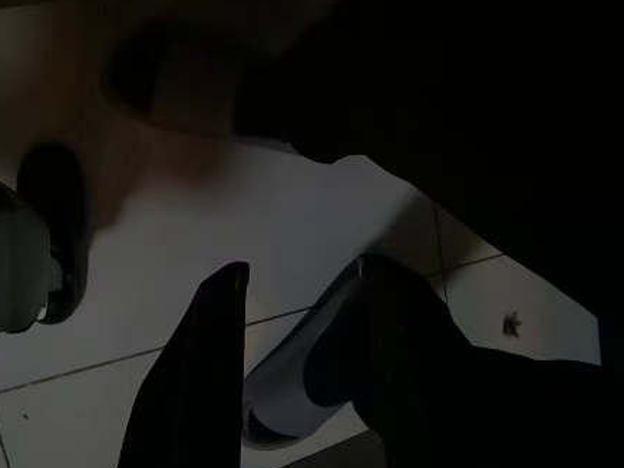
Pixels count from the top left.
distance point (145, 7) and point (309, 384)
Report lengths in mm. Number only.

423

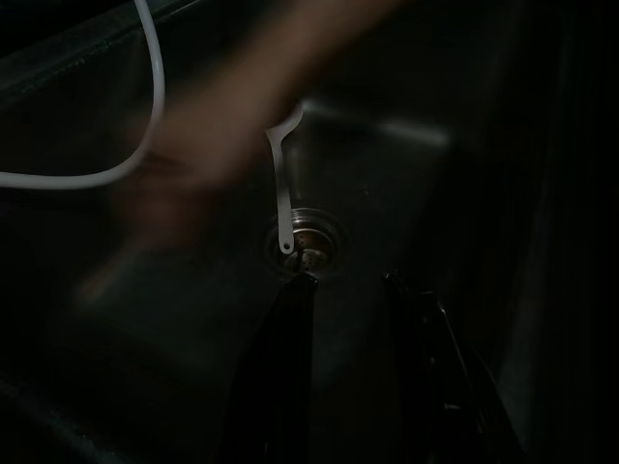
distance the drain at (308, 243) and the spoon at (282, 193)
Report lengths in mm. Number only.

75

